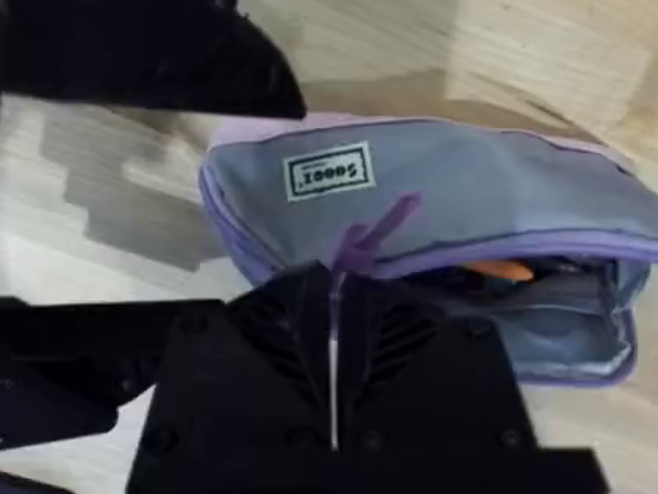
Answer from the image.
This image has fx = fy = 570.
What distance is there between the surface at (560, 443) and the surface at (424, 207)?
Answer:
Around 25.5 centimetres
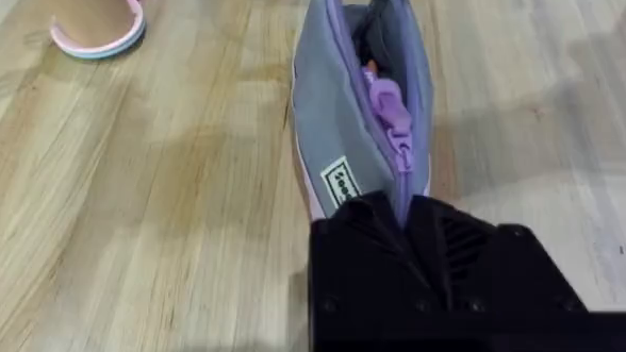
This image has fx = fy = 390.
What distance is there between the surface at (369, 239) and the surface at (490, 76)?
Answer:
Around 27.4 centimetres
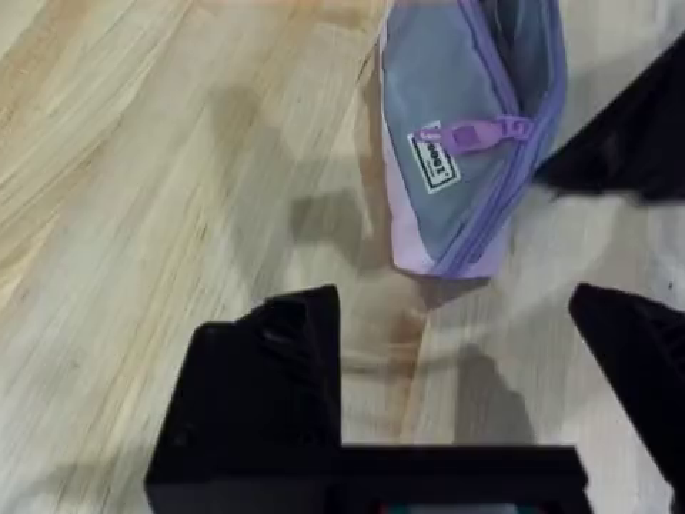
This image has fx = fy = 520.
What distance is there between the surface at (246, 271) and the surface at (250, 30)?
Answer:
Around 19.2 centimetres
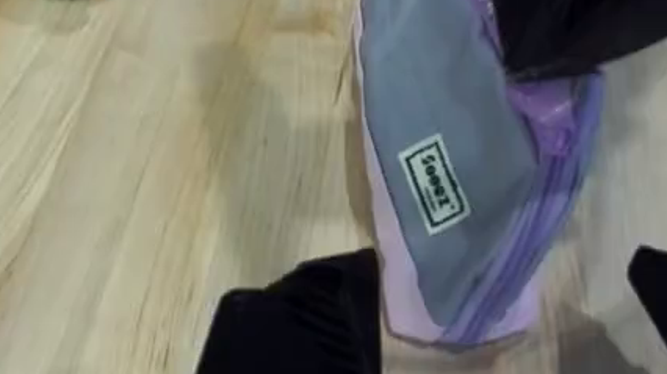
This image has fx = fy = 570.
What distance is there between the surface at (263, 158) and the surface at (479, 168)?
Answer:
Around 12.6 centimetres
